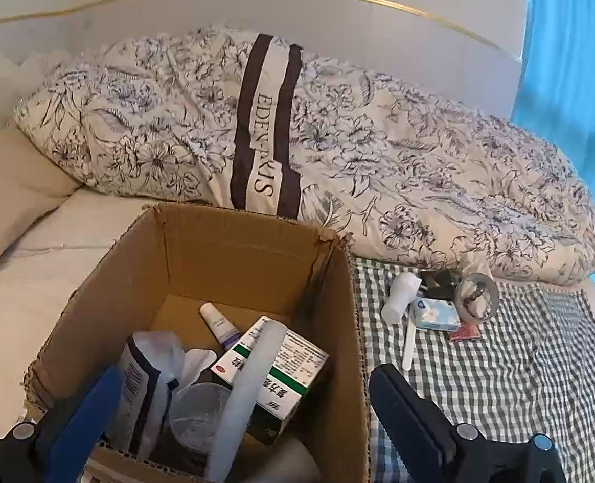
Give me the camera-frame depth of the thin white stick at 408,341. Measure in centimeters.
It's 41.6 centimeters away.
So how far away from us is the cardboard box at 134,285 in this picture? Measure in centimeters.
29.7 centimeters from the camera.
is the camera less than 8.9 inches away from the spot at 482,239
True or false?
False
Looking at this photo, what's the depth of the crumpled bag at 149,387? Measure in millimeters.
Estimated at 187 millimeters.
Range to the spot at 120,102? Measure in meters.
Its depth is about 0.550 meters.
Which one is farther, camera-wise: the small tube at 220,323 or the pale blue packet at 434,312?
The pale blue packet is further away.
